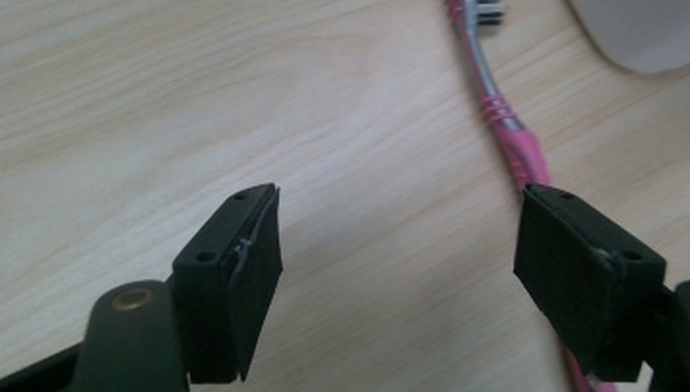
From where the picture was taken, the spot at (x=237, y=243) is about 8 centimeters away.
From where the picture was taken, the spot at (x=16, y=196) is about 13 centimeters away.
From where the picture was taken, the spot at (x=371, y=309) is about 13 centimeters away.
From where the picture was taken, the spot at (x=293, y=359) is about 13 centimeters away.
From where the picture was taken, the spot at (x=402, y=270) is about 14 centimeters away.
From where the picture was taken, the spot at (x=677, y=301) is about 6 centimeters away.
